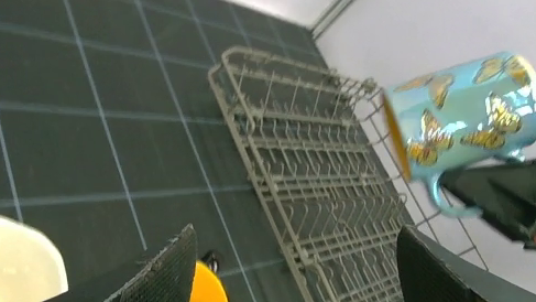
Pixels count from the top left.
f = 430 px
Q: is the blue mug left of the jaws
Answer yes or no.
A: no
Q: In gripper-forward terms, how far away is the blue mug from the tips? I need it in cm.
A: 17.5 cm
